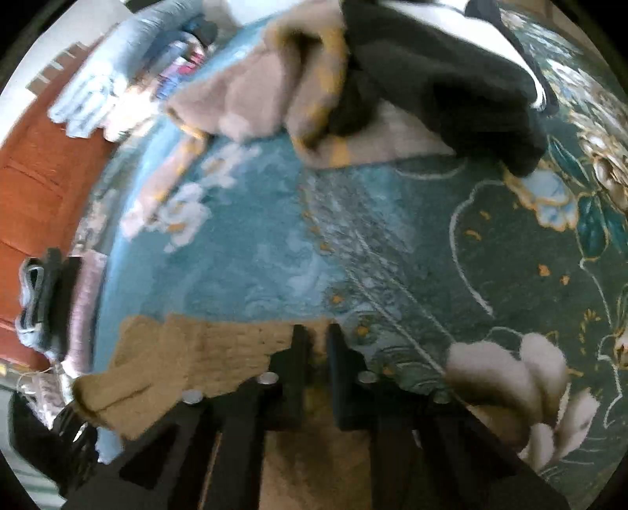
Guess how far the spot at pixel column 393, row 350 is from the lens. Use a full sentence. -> The distance from the camera to the spot at pixel column 393, row 350 comes out to 13.2 centimeters.
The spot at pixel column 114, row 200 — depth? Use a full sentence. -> The distance between the lens and the spot at pixel column 114, row 200 is 45.9 centimeters.
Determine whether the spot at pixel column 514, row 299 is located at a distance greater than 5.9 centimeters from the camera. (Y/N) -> Y
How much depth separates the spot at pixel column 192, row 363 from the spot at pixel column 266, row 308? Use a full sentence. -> The distance from the camera to the spot at pixel column 266, row 308 exceeds that to the spot at pixel column 192, row 363 by 3.2 centimeters.
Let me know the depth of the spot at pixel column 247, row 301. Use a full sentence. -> Looking through the camera, the spot at pixel column 247, row 301 is about 18.7 centimeters away.
